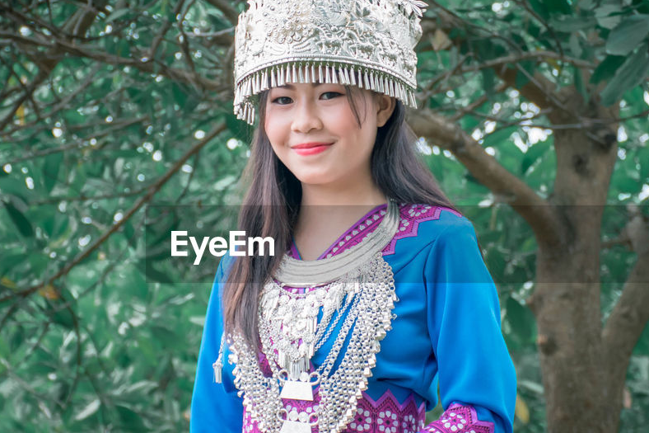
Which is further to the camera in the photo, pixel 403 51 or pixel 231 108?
pixel 231 108

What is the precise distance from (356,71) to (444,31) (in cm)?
159

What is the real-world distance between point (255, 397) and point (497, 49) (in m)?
1.71

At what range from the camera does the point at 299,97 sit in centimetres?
155

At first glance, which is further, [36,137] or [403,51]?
[36,137]

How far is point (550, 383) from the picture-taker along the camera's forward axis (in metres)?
3.04

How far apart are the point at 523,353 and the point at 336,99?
343 centimetres

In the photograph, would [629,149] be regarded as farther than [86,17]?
Yes

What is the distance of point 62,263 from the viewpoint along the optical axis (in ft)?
10.1

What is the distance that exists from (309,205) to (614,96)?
31.9 inches

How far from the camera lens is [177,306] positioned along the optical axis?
14.5 ft

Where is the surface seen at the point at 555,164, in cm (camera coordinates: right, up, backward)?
(97, 22, -375)

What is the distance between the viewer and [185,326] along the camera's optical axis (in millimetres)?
4582

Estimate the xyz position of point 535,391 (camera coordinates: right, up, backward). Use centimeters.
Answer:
(95, -79, -399)

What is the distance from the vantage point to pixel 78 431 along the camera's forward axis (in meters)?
3.92

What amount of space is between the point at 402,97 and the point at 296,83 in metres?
0.20

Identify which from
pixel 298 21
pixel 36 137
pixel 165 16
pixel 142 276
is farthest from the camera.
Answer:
pixel 142 276

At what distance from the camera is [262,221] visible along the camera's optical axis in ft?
5.62

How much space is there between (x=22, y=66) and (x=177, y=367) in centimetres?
251

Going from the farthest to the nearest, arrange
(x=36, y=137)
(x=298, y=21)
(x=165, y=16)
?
(x=36, y=137) > (x=165, y=16) > (x=298, y=21)

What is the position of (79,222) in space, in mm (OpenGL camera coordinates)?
(-981, -23, -3520)

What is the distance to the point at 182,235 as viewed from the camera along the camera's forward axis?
3.25 metres

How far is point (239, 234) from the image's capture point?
1720mm
